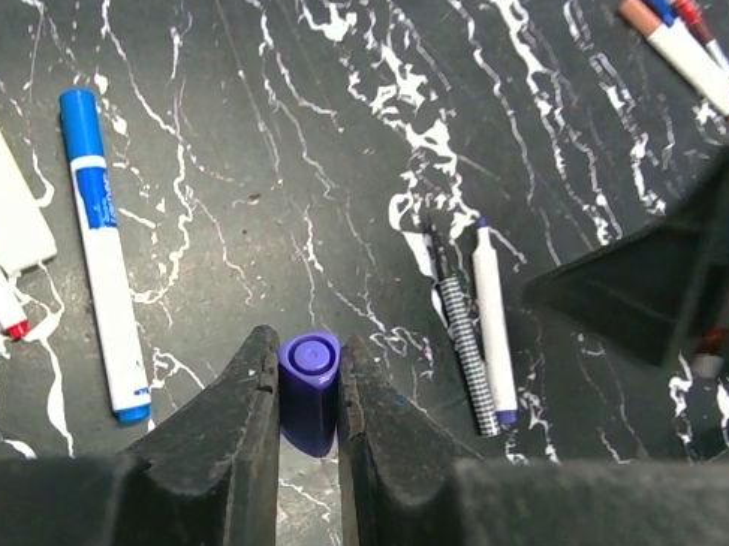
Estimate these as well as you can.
[INFO] distance camera to the surface at 651,521: 33 millimeters
[INFO] the surface at 175,462 range from camera: 74 millimeters
[INFO] true distance the surface at 626,331 to the blue-capped marker at 101,256: 229 millimeters
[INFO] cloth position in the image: Cloth not visible
[INFO] can see the stubby purple cap: Yes
[INFO] camera-to-desk at 295,100 distance: 335 millimeters
